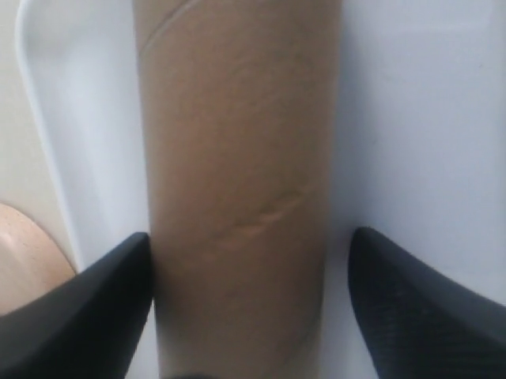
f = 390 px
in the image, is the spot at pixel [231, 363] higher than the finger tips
no

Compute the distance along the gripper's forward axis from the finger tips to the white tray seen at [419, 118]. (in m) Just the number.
0.012

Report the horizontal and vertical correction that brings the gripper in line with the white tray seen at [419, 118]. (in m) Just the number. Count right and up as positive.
(+0.047, +0.046)

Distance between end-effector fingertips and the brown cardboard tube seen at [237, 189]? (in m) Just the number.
0.041

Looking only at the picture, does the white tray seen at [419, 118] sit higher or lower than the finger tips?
higher

